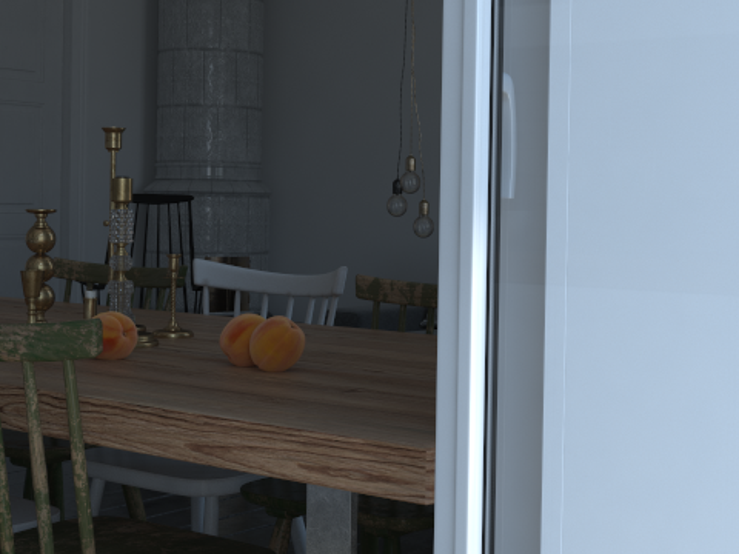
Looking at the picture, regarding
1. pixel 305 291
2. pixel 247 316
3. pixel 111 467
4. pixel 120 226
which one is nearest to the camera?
pixel 247 316

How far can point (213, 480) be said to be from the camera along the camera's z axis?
8.67ft

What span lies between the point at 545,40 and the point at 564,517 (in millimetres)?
5736

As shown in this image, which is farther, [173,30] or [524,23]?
[524,23]

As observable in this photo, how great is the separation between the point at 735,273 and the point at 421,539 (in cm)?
1333

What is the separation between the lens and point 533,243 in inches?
648

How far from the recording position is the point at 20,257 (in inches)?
290

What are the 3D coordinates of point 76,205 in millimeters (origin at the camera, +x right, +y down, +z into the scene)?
(-1619, -399, 7537)

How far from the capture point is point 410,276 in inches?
291

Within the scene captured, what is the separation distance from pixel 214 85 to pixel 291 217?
911 millimetres

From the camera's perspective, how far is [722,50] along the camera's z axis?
54.2ft

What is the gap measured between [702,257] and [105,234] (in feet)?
34.4

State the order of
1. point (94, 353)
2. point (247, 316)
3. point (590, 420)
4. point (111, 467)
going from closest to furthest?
1. point (94, 353)
2. point (247, 316)
3. point (111, 467)
4. point (590, 420)

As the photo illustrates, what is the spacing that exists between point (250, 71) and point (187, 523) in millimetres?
4006

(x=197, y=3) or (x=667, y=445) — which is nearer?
(x=197, y=3)

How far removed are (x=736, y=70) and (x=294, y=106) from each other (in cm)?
1011

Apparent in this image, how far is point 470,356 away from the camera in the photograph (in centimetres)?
127

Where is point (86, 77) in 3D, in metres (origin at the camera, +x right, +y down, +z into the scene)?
(-1.57, -1.11, 7.55)

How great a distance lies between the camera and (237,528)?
13.4ft

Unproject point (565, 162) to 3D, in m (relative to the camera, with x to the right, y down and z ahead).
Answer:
(2.40, -1.41, 16.49)

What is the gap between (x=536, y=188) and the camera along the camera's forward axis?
16.5 metres

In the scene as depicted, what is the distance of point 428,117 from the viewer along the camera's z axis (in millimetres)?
7286
